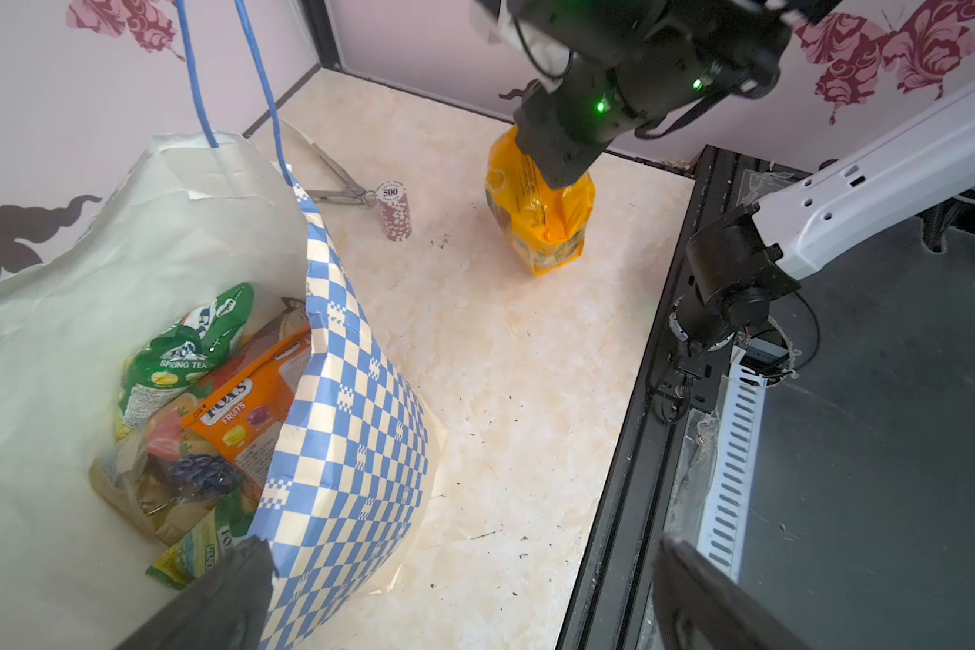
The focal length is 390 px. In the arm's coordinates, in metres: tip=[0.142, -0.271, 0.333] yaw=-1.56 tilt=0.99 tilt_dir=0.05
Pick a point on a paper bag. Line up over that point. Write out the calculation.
Paper bag: at (351, 439)
Where the gripper would land: (473, 576)
Gap right in the picture ≈ -0.057 m
Gap up in the picture ≈ 0.056 m
Picture right, in the arm's axes = (cos(yaw), sin(yaw)) = (cos(-1.56), sin(-1.56)) = (0.011, -1.000)
Picture up, in the arm's axes = (-sin(yaw), cos(yaw)) = (1.000, 0.011)
Move = gap right * picture right + gap up * picture up = -0.057 * (0.011, -1.000) + 0.056 * (1.000, 0.011) = (0.055, 0.058) m
Goal = tip + move = (0.142, -0.271) + (0.055, 0.058) = (0.197, -0.213) m
Length of the move = sqrt(0.055^2 + 0.058^2) = 0.080 m
Lined up to begin with (within 0.02 m)? 0.080 >= 0.02, so no
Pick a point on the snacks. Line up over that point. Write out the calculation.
Snacks: at (172, 465)
Where the gripper would land: (473, 576)
Gap right in the picture ≈ -0.234 m
Gap up in the picture ≈ 0.071 m
Picture right, in the arm's axes = (cos(yaw), sin(yaw)) = (cos(-1.56), sin(-1.56)) = (0.011, -1.000)
Picture up, in the arm's axes = (-sin(yaw), cos(yaw)) = (1.000, 0.011)
Move = gap right * picture right + gap up * picture up = -0.234 * (0.011, -1.000) + 0.071 * (1.000, 0.011) = (0.068, 0.235) m
Goal = tip + move = (0.142, -0.271) + (0.068, 0.235) = (0.210, -0.036) m
Length of the move = sqrt(0.068^2 + 0.235^2) = 0.245 m
Lined up to begin with (within 0.02 m)? 0.245 >= 0.02, so no
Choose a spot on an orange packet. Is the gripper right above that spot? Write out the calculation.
Orange packet: at (240, 409)
Where the gripper would land: (473, 576)
Gap right in the picture ≈ -0.172 m
Gap up in the picture ≈ 0.102 m
Picture right, in the arm's axes = (cos(yaw), sin(yaw)) = (cos(-1.56), sin(-1.56)) = (0.011, -1.000)
Picture up, in the arm's axes = (-sin(yaw), cos(yaw)) = (1.000, 0.011)
Move = gap right * picture right + gap up * picture up = -0.172 * (0.011, -1.000) + 0.102 * (1.000, 0.011) = (0.100, 0.173) m
Goal = tip + move = (0.142, -0.271) + (0.100, 0.173) = (0.242, -0.098) m
Length of the move = sqrt(0.100^2 + 0.173^2) = 0.200 m
Lined up (within 0.02 m)? 0.200 >= 0.02, so no
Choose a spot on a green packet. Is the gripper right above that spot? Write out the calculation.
Green packet: at (178, 359)
Where the gripper would land: (473, 576)
Gap right in the picture ≈ -0.238 m
Gap up in the picture ≈ 0.146 m
Picture right, in the arm's axes = (cos(yaw), sin(yaw)) = (cos(-1.56), sin(-1.56)) = (0.011, -1.000)
Picture up, in the arm's axes = (-sin(yaw), cos(yaw)) = (1.000, 0.011)
Move = gap right * picture right + gap up * picture up = -0.238 * (0.011, -1.000) + 0.146 * (1.000, 0.011) = (0.143, 0.240) m
Goal = tip + move = (0.142, -0.271) + (0.143, 0.240) = (0.285, -0.031) m
Length of the move = sqrt(0.143^2 + 0.240^2) = 0.279 m
Lined up (within 0.02 m)? 0.279 >= 0.02, so no
